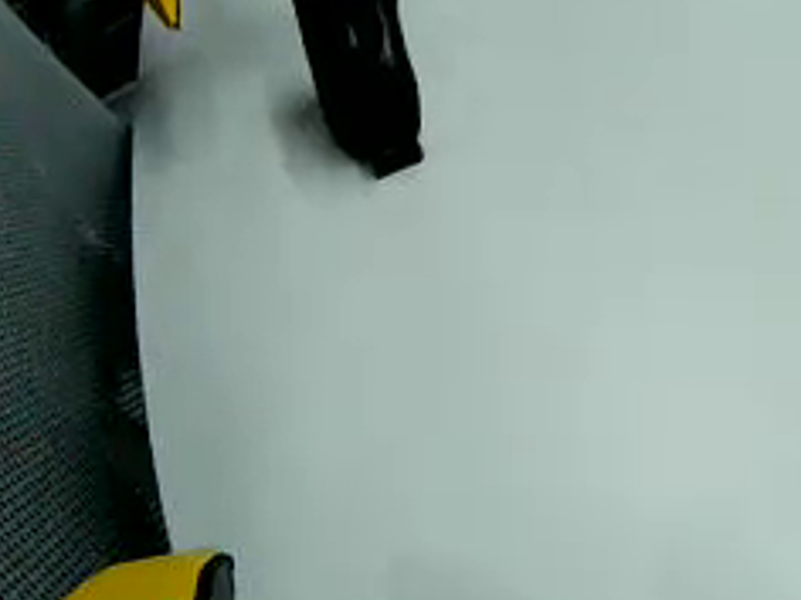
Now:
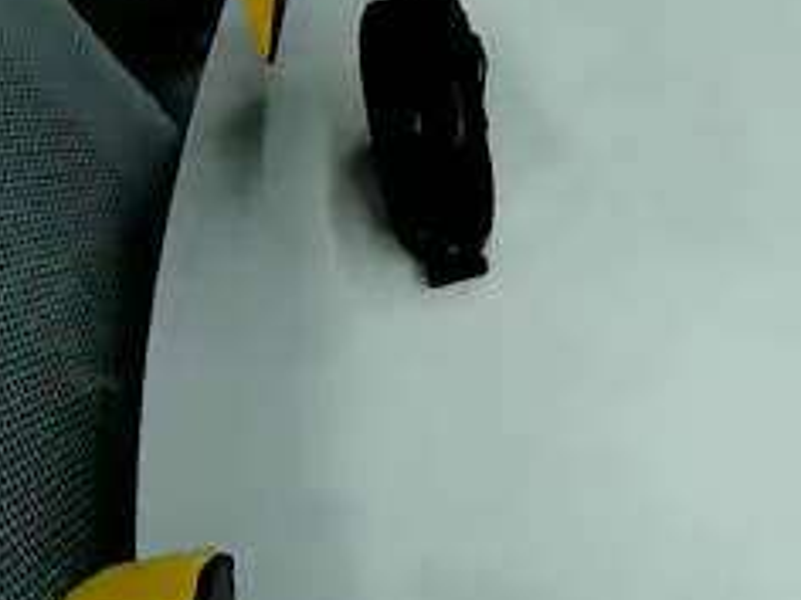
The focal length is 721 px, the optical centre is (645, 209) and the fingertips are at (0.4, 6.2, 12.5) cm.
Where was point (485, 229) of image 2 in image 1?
[416, 133]
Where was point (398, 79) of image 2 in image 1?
[330, 8]
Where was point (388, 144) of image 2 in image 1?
[327, 67]
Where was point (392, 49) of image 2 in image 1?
out of view
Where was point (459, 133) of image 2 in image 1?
[387, 55]
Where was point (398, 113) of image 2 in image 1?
[334, 31]
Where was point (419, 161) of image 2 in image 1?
[354, 80]
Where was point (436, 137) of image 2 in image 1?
[368, 55]
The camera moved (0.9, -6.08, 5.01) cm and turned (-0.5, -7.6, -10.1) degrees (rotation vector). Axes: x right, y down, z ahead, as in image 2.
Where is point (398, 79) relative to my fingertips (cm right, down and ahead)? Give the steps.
Match in image 1: (330, 8)
Lens distortion: too large to triangulate
Depth by eye ≈ 26.1 cm
Right of the camera ≈ -9.4 cm
Down from the camera ≈ -5.0 cm
Offset = (right, down, depth) - fingertips = (-9.4, -5.0, 26.1) - (0.4, 6.2, 12.5) = (-9.8, -11.2, 13.6) cm
Would closing now pinch that exact spot? no
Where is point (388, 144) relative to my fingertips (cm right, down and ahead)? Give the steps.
Match in image 1: (327, 67)
Lens distortion: too large to triangulate
Depth by eye ≈ 26.4 cm
Right of the camera ≈ -9.9 cm
Down from the camera ≈ -2.5 cm
Offset = (right, down, depth) - fingertips = (-9.9, -2.5, 26.4) - (0.4, 6.2, 12.5) = (-10.3, -8.7, 13.9) cm
Would closing now pinch that exact spot? no
